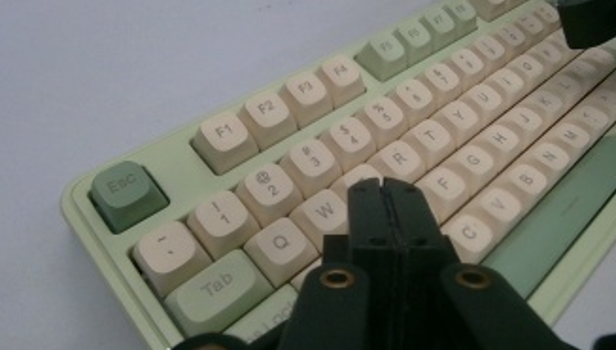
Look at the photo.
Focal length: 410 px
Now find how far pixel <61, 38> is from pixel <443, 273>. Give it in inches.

Close to 9.9 inches.

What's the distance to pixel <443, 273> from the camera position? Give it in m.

That's 0.067 meters.

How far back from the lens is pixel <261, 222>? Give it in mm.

140 millimeters or so.

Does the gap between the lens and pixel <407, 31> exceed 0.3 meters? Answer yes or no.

No.

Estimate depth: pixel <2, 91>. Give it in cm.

That's 21.3 centimeters.

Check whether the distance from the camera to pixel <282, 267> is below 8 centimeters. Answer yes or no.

No.

